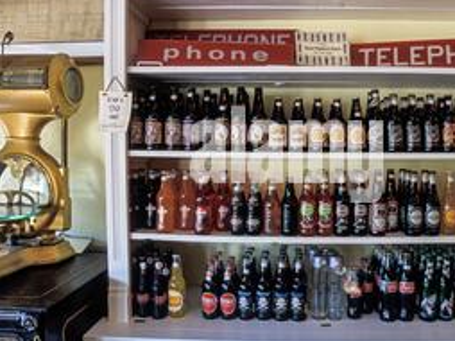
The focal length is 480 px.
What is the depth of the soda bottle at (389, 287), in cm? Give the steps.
Edges: (390, 253), (388, 321)
True size ~ 24.8 cm
Apparent size = sqrt((390 - 388)**2 + (321 - 253)**2) = 68 px
Distance = focal length * true size / apparent size = 480 * 24.8 / 68 = 175.1 cm
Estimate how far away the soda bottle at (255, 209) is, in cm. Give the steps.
Edges: (254, 183), (254, 235)
True size ~ 18.6 cm
Apparent size = 235 - 183 = 52 px
Distance = focal length * true size / apparent size = 480 * 18.6 / 52 = 171.7 cm
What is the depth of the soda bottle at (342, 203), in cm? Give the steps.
Edges: (342, 172), (342, 236)
True size ~ 23.2 cm
Apparent size = 236 - 172 = 64 px
Distance = focal length * true size / apparent size = 480 * 23.2 / 64 = 174.0 cm
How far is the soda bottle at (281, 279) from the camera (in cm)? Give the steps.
Edges: (282, 248), (281, 321)
True size ~ 26.6 cm
Apparent size = sqrt((282 - 281)**2 + (321 - 248)**2) = 73 px
Distance = focal length * true size / apparent size = 480 * 26.6 / 73 = 174.9 cm
